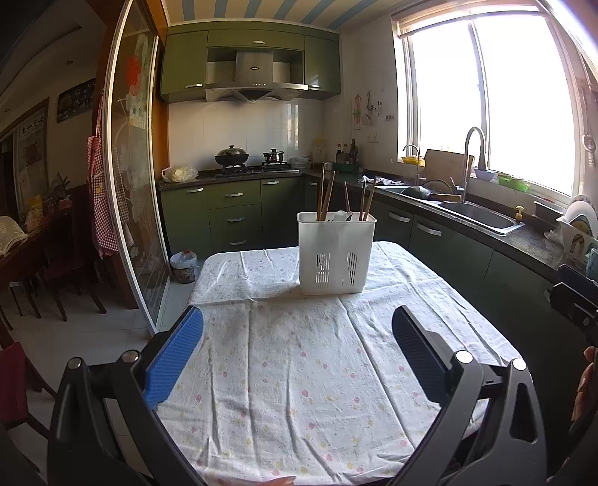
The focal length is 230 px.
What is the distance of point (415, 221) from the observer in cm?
89.2

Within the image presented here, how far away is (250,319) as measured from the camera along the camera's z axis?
1.280 ft

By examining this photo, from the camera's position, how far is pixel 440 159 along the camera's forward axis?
4.009 feet

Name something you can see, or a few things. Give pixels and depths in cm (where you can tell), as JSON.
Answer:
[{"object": "glass sliding door", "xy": [130, 187]}, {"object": "white slotted utensil holder", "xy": [336, 253], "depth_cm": 42.2}, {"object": "sink", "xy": [478, 218]}, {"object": "stove", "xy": [244, 169], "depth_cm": 203.7}, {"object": "table", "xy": [299, 374], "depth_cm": 28.6}]

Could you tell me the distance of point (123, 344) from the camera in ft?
3.421

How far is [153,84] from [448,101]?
2.336 meters

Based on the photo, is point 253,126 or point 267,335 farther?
point 253,126

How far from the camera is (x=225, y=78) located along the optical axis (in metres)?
1.856

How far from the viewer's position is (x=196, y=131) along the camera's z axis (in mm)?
1997

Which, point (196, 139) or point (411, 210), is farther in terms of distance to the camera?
point (196, 139)

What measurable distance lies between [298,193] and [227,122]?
43.09 inches

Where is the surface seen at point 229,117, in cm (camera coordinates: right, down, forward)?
(-70.6, -133.2, 206.1)

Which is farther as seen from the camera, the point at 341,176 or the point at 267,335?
the point at 341,176

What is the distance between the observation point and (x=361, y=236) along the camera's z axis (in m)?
0.409

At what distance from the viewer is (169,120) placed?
1.848 meters

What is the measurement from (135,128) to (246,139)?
4.277 feet

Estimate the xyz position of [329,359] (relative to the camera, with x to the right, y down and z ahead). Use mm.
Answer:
(47, 169, 308)

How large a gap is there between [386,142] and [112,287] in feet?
8.926
